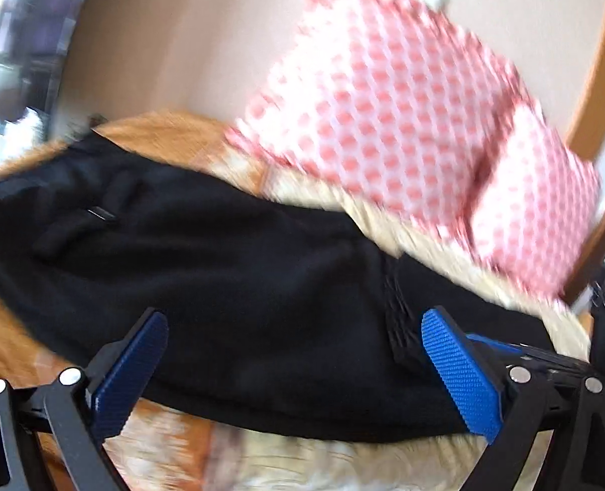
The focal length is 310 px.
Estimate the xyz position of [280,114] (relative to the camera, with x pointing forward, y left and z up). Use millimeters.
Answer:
(531, 39, 241)

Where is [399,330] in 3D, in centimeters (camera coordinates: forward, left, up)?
(25.6, -8.5, -7.5)

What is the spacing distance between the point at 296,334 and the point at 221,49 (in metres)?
0.63

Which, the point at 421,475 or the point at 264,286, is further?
the point at 264,286

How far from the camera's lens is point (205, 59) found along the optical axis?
573 millimetres

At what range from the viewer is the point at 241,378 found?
15.4 cm

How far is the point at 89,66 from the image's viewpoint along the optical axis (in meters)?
0.56

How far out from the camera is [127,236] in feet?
0.61

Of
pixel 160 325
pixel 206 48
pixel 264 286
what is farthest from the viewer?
pixel 206 48

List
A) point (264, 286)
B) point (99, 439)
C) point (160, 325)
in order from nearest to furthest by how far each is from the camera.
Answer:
point (99, 439)
point (160, 325)
point (264, 286)

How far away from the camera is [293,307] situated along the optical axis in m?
0.22

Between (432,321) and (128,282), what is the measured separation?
0.16m

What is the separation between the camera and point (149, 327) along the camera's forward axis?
9.3 cm

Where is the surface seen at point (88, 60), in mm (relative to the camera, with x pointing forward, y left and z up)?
(549, 559, 472)

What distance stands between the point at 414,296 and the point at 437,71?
1.504 feet

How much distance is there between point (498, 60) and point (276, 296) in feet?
2.42

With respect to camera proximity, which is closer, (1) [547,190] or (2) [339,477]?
(2) [339,477]

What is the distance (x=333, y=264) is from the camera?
285 millimetres

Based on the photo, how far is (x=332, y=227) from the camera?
349mm

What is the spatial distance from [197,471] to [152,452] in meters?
0.02

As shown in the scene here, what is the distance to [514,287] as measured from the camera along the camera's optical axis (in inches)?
22.39

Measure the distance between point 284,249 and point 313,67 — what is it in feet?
1.33

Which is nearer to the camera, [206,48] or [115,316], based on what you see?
[115,316]
